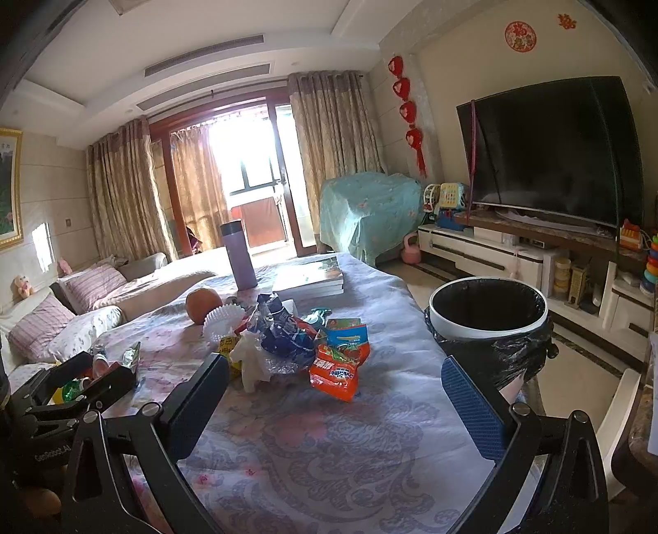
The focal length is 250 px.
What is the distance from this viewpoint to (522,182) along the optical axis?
1034 mm

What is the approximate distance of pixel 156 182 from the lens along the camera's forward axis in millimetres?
2091

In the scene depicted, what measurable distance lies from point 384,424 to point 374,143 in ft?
9.620

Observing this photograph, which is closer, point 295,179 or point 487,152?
point 487,152

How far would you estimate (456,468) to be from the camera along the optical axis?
0.142 metres

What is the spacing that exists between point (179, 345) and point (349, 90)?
2970 millimetres

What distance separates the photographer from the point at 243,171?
11.367 ft

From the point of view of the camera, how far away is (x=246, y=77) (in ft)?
5.893

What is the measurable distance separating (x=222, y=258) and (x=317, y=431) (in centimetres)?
201.4

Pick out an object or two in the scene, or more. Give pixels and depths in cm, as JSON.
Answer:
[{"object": "orange snack packet", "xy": [337, 368], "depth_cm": 25.6}, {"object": "bin", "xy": [490, 304], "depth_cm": 40.8}]

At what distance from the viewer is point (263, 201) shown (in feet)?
12.008

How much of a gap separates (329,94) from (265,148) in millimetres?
1527

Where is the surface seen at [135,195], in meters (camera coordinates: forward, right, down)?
(1.943, -2.083, -0.912)

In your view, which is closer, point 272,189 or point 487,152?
point 487,152

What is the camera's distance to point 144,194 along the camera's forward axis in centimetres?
198.6

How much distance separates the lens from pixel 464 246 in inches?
55.91

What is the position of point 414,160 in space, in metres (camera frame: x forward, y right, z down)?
(2.007, 0.714, -1.087)

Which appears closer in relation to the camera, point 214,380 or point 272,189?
point 214,380
